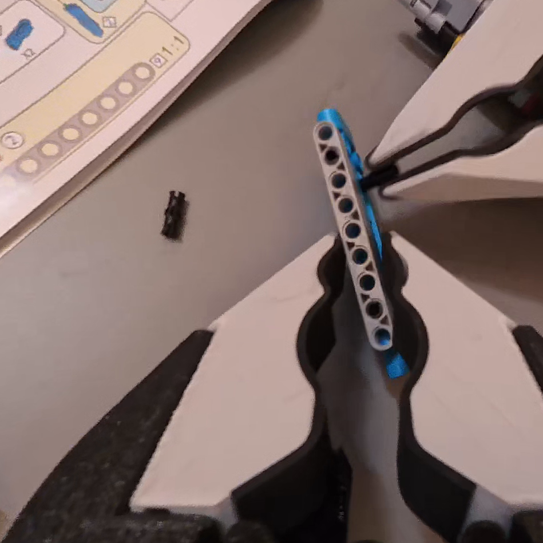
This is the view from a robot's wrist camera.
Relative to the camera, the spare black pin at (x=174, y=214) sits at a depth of 16.4 cm.
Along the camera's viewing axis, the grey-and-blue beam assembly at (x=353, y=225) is 13.2 cm out.
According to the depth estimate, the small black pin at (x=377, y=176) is 14.7 cm from the camera.
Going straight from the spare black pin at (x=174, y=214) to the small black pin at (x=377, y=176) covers 6.9 cm.
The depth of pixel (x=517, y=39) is 11.6 cm.
